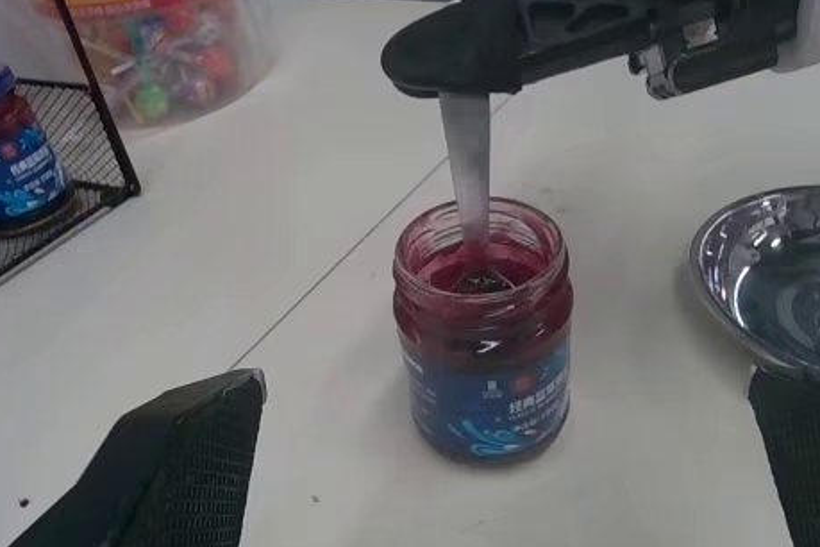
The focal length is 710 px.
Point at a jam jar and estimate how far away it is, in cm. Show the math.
Location: (483, 354)
Edge pixels: (399, 330), (568, 330)
Apparent size = 568 - 399 = 169 px
Actual size ≈ 5.2 cm
Depth = focal length × actual size / apparent size = 710 × 5.2 / 169 = 21.8 cm
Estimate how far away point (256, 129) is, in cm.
49.1
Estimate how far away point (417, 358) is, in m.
0.22
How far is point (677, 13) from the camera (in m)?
0.18
